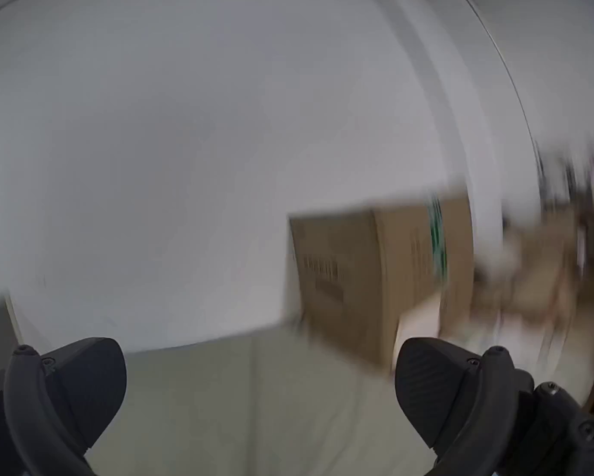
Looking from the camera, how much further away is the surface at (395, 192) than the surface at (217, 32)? 0.543 metres
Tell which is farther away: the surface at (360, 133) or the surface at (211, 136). The surface at (360, 133)
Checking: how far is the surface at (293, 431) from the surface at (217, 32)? 1.705 metres
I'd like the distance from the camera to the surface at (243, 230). 1.095 metres
